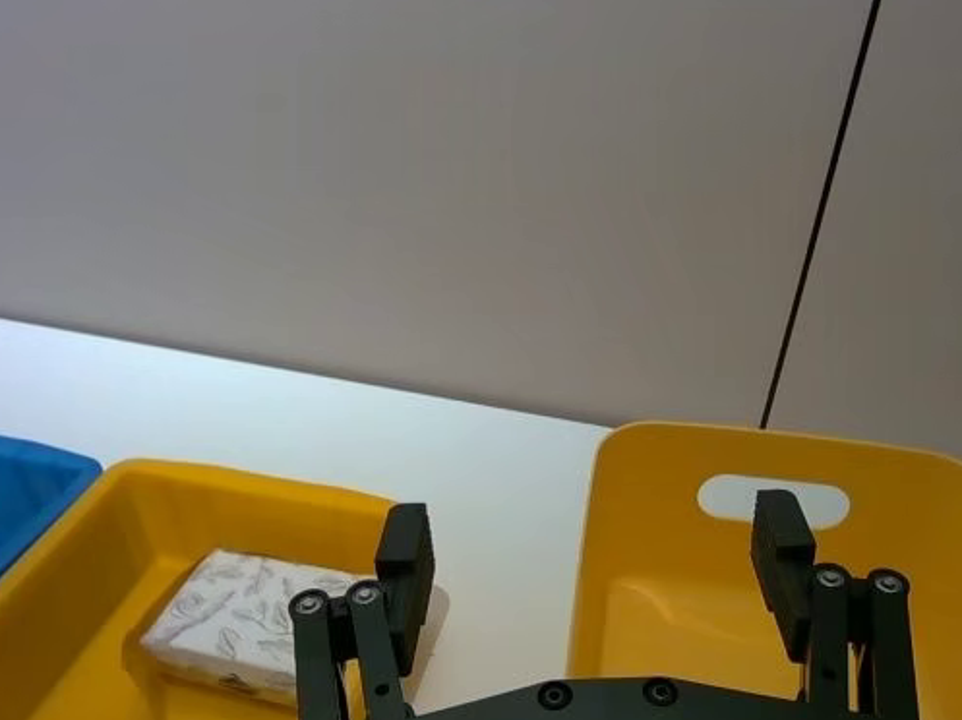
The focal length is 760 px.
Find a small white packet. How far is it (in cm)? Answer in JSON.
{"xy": [221, 635], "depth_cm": 35.9}
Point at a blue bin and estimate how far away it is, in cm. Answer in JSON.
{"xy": [14, 484], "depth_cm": 41.0}
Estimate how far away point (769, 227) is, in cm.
47.0
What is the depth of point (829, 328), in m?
0.51
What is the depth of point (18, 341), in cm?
59.3
